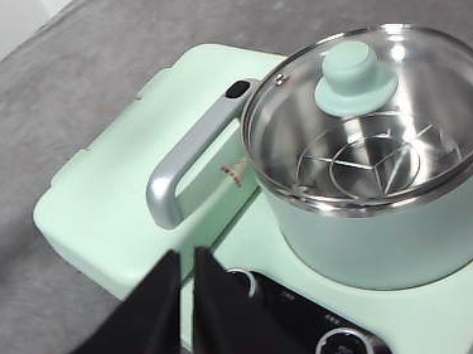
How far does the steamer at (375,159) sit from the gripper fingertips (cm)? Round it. roughly 27cm
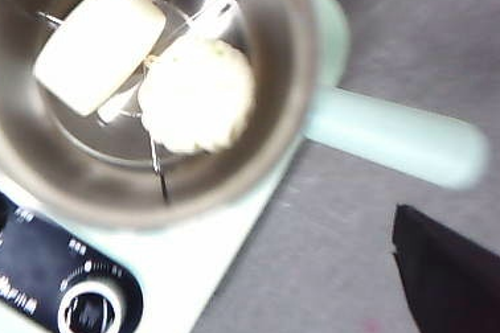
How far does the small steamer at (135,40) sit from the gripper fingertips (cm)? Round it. roughly 15cm
